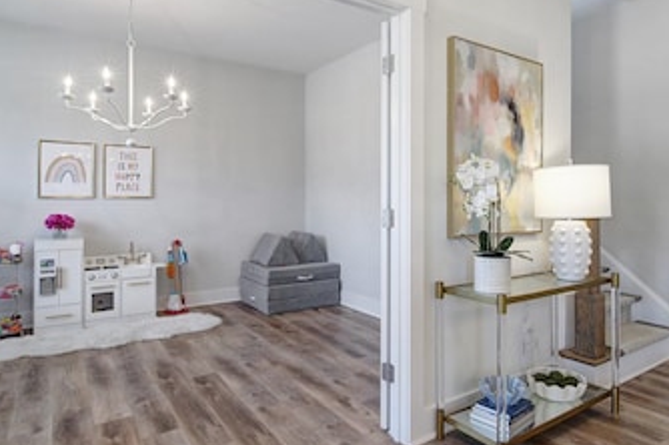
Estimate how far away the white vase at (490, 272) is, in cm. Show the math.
Opposite edges: (492, 255), (492, 295)
Physical size ~ 18.4 cm
Apparent size = 295 - 255 = 40 px
Focal length ~ 460 px
Depth = focal length * physical size / apparent size = 460 * 18.4 / 40 = 211.6 cm
